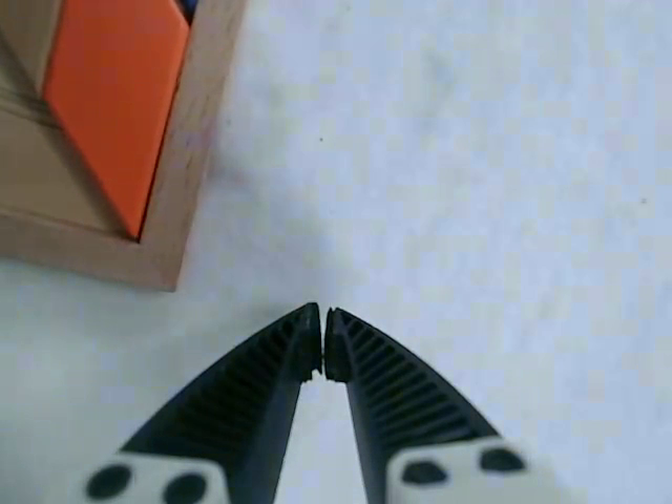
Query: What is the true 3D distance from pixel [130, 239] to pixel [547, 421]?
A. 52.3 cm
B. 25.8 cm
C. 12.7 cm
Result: C. 12.7 cm
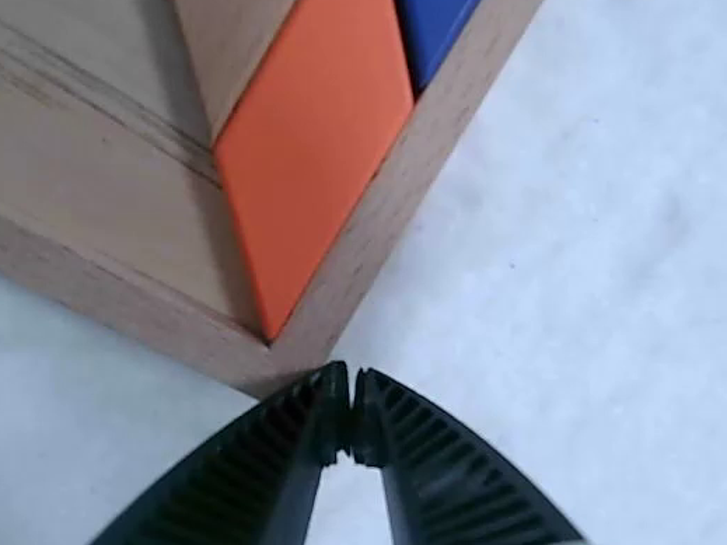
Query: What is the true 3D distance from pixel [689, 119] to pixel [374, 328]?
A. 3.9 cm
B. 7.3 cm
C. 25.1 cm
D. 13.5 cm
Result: B. 7.3 cm
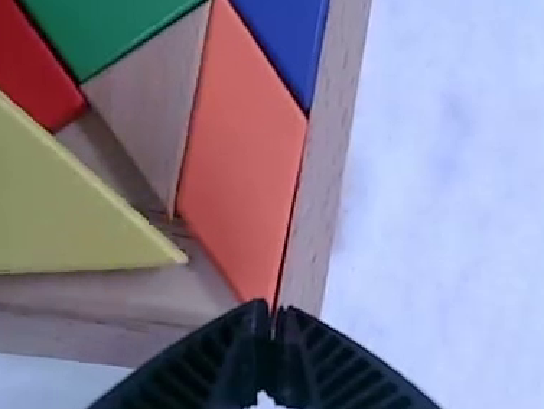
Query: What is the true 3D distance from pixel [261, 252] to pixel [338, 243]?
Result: 2.0 cm.
